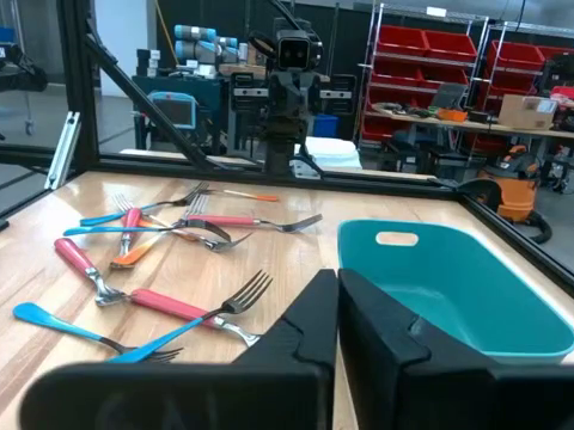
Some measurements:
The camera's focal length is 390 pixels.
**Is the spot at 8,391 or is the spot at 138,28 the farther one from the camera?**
The spot at 138,28

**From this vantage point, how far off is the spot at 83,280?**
Approx. 39.7 centimeters

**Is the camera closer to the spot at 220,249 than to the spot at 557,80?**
Yes

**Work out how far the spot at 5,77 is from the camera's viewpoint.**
Approx. 80.1 centimeters

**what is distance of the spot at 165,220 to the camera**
Approx. 54.8 centimeters

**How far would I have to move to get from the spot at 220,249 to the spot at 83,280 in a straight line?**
Approx. 15.3 centimeters

